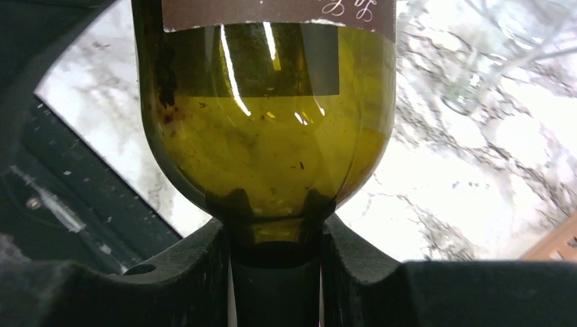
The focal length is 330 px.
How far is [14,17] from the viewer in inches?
4.55

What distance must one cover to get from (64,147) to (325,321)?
32.6cm

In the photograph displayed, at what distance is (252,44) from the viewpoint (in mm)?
68

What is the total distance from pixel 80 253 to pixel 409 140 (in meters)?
0.35

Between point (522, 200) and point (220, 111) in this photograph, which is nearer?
point (220, 111)

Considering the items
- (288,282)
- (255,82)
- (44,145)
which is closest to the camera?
(255,82)

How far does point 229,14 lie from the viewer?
6.7cm

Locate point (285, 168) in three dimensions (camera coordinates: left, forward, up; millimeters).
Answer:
(1, 75, -1)

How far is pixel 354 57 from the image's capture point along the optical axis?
0.07 metres

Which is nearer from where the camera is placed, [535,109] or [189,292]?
[189,292]

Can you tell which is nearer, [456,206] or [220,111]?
[220,111]

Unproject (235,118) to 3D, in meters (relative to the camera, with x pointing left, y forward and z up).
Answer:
(0.011, 0.071, 0.010)

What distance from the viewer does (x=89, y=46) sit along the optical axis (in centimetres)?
31.1

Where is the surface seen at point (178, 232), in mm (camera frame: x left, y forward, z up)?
(113, 342, -71)

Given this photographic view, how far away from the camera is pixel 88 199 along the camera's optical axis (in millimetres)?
332

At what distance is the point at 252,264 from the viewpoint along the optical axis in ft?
0.33

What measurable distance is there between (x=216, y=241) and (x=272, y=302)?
2.5 cm

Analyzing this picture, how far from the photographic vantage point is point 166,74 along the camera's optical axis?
0.07m

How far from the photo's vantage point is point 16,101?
0.13 m

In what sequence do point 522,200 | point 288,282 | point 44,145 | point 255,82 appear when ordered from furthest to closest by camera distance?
point 522,200
point 44,145
point 288,282
point 255,82

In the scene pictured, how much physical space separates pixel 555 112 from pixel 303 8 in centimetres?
39.2

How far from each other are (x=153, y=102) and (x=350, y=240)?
6.4cm
